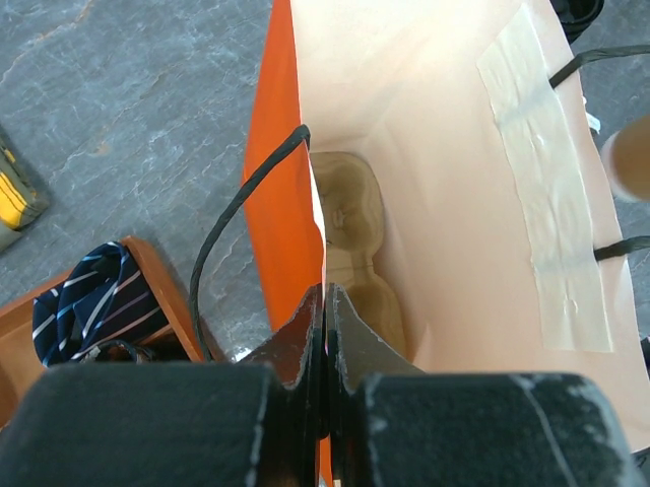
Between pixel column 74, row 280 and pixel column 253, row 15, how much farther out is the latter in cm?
approximately 12.0 centimeters

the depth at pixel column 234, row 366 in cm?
approximately 3.4 centimeters

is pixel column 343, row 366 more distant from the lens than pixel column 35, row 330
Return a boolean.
false

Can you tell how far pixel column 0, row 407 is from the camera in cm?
approximately 34.5 centimeters

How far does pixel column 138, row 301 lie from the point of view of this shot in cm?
approximately 32.7 centimeters

